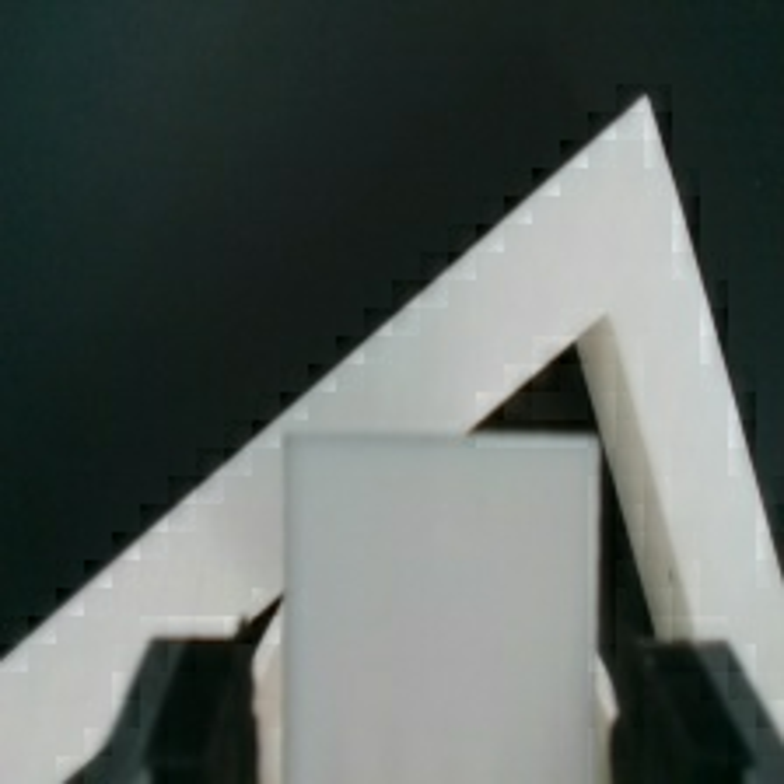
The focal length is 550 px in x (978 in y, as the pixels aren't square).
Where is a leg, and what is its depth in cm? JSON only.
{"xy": [439, 579], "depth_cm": 6.4}
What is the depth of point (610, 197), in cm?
12.4
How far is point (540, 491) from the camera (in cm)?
6.4
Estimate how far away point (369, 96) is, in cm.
15.2
